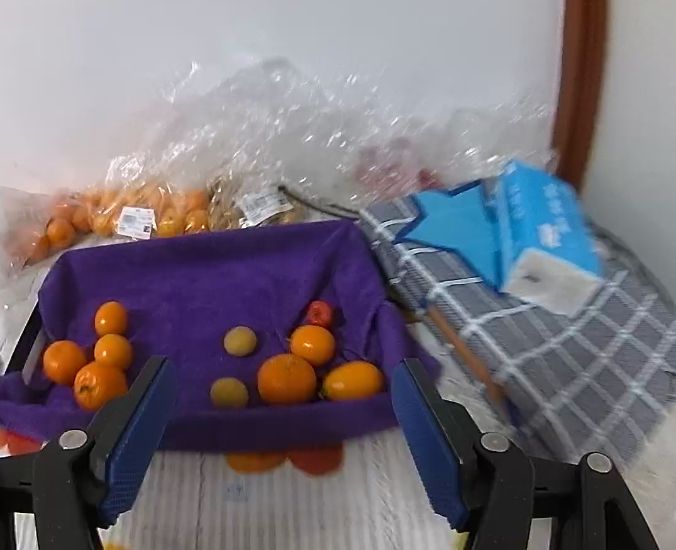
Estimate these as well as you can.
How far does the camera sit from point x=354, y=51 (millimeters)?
437 millimeters

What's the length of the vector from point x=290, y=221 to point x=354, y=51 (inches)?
9 inches

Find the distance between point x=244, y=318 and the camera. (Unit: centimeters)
33 centimeters

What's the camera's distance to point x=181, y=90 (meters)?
0.42 meters

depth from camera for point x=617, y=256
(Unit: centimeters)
39 centimeters

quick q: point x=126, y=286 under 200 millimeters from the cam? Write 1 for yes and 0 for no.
0

